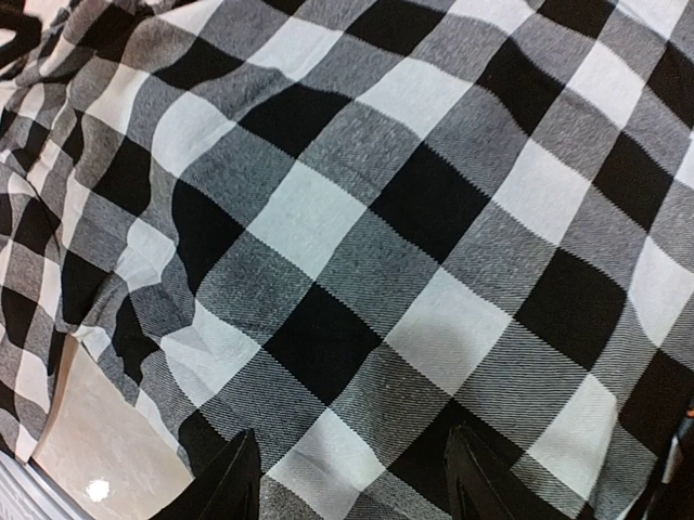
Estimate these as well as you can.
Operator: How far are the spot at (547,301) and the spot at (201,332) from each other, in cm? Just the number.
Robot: 14.8
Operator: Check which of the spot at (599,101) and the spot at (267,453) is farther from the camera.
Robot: spot at (599,101)
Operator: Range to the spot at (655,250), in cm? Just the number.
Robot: 14.1
